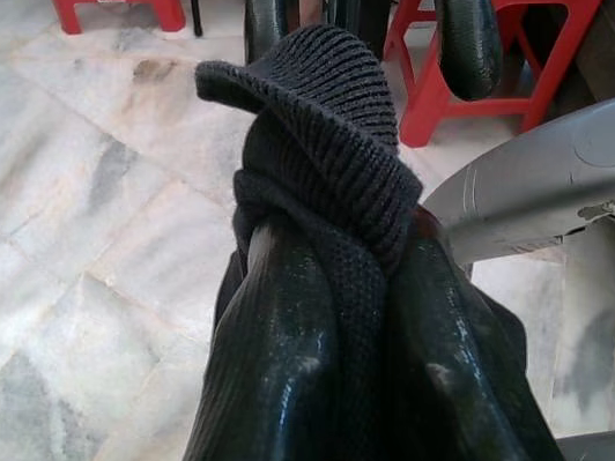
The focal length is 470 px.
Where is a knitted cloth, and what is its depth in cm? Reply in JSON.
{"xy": [320, 162], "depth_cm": 6.6}
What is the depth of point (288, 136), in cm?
7.3
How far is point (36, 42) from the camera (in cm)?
127.6
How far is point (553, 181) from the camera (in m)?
0.349
